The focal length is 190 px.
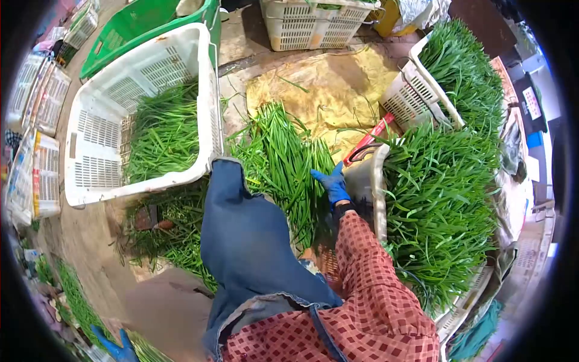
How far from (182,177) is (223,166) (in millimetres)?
90

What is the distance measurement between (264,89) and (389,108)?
1.807 feet

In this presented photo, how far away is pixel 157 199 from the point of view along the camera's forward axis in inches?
23.39

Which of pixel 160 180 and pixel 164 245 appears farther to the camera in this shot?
pixel 164 245

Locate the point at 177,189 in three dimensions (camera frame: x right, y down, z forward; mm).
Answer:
(-387, 70, 584)

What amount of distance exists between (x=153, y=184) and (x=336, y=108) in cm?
71.3

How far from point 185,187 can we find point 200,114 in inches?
12.33

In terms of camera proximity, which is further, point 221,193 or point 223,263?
point 221,193

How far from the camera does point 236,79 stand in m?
0.724

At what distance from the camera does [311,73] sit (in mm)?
744

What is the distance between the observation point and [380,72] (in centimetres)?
79.1

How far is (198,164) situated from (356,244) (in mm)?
357

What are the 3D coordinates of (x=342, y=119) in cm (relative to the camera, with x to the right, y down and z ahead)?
(23.8, -21.4, 72.7)

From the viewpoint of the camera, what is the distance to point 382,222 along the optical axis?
351 mm

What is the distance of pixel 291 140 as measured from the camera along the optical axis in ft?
2.174

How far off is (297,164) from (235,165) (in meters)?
0.298

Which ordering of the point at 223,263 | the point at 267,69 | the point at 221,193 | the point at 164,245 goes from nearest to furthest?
1. the point at 223,263
2. the point at 221,193
3. the point at 164,245
4. the point at 267,69

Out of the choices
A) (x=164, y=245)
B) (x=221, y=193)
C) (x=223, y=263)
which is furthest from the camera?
(x=164, y=245)

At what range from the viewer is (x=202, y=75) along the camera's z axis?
0.351 metres

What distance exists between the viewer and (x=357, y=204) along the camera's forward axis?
19.93 inches

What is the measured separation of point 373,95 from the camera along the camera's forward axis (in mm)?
755

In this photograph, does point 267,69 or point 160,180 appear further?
point 267,69

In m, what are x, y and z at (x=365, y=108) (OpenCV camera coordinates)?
(0.363, -0.279, 0.742)
